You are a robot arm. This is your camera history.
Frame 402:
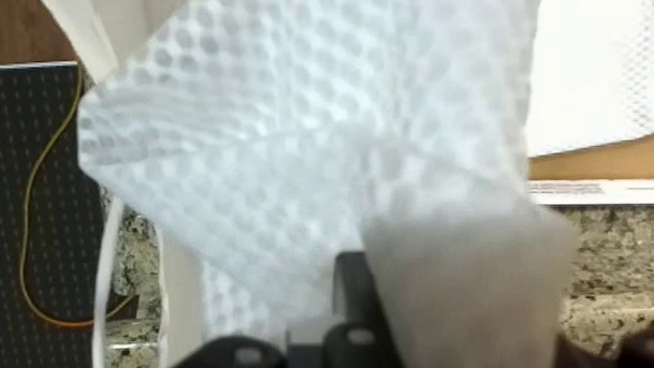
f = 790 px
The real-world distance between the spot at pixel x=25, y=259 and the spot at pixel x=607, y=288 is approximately 1206 millimeters.
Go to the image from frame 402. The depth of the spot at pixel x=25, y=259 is 1508 millimeters.
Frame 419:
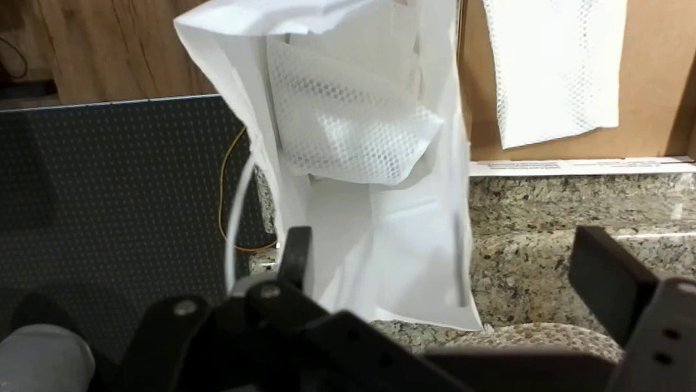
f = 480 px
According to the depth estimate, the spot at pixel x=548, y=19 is 531 millimeters from the camera.
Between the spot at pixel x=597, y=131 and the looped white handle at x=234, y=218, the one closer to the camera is the spot at pixel x=597, y=131.
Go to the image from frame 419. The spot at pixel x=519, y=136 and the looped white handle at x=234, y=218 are 1139 millimeters apart.
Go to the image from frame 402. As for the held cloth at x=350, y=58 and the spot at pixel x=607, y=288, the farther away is the spot at pixel x=607, y=288.
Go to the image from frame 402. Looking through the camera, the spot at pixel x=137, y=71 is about 179 millimeters away.
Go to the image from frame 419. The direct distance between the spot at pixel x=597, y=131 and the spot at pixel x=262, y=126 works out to 511 millimeters.
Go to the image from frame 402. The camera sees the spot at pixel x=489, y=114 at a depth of 150 millimeters.
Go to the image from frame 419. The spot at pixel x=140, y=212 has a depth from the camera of 1592 millimeters.
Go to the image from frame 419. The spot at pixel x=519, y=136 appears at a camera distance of 587 millimeters.
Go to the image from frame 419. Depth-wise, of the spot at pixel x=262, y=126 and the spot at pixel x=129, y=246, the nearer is the spot at pixel x=262, y=126.
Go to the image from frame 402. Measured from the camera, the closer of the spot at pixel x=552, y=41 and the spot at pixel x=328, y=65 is the spot at pixel x=328, y=65.
